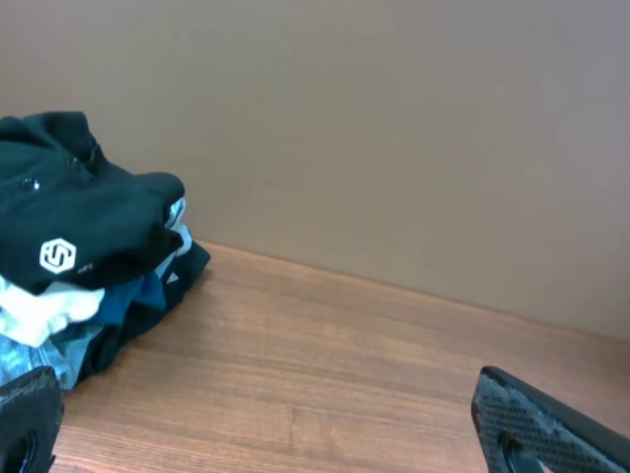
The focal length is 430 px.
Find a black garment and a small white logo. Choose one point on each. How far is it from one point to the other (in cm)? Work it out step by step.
Black garment: at (24, 189), depth ≈ 30.9 cm
Small white logo: at (55, 250), depth ≈ 29.0 cm
Gap in the image plane ≈ 5.4 cm
Depth gap = 30.9 - 29.0 = 1.9 cm
Distance = √(gap in the image plane² + depth gap²) = √(5.4² + 1.9²) = 5.7 cm
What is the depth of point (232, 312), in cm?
51.1
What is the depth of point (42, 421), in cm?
8.8
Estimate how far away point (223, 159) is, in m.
0.577
